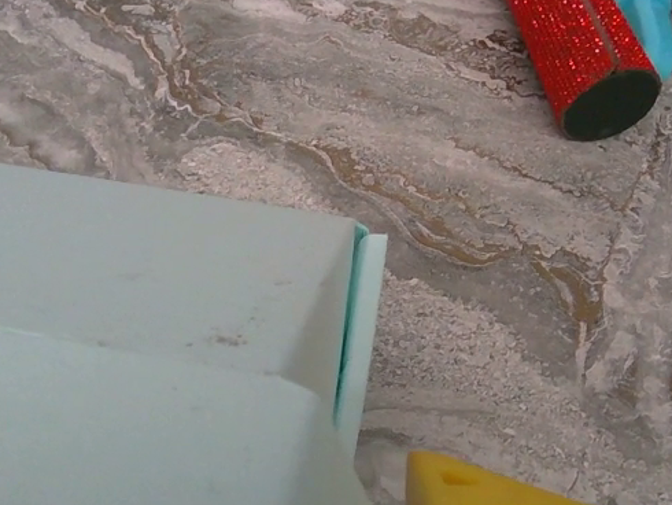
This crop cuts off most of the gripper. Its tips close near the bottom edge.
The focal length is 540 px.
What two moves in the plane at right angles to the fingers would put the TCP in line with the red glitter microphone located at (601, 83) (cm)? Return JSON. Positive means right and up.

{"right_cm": 9.3, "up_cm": 5.4}

